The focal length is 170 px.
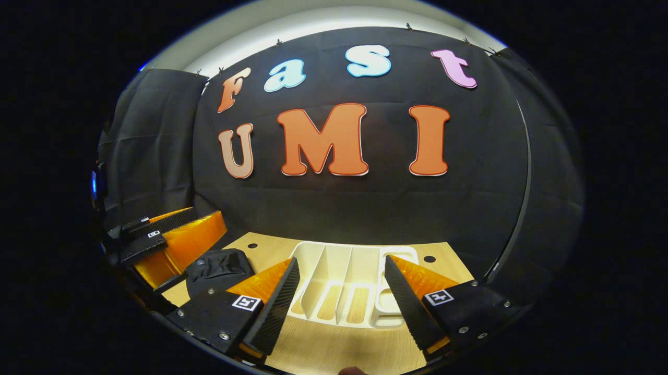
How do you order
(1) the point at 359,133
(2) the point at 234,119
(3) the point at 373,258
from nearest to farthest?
(3) the point at 373,258 → (1) the point at 359,133 → (2) the point at 234,119

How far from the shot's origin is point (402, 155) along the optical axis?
0.531m

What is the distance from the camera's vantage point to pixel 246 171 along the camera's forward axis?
75.0 cm

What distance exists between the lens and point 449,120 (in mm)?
432

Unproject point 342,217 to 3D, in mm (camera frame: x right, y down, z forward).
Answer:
(30, 116, 686)

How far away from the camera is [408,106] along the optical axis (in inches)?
18.08

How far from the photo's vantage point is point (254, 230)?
88.8cm

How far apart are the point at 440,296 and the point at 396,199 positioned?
22.07 inches

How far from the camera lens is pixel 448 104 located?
410mm

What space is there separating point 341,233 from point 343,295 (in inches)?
13.42

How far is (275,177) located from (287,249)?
38.1 cm

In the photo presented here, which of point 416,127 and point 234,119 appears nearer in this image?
point 416,127

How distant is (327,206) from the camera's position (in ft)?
2.250

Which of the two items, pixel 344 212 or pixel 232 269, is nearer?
pixel 232 269

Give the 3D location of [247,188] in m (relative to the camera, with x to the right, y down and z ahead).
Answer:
(-0.452, -0.025, 0.783)

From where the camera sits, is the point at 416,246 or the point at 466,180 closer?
the point at 466,180

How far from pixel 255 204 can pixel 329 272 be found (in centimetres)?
55.5

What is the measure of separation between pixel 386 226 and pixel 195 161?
129.9cm

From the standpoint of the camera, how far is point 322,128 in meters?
0.570

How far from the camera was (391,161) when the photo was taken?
0.549m

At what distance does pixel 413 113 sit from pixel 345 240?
2.137 ft

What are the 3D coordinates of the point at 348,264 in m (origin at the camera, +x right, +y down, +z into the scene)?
(0.036, 0.226, 0.424)

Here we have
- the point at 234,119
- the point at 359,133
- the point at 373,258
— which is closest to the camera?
the point at 373,258
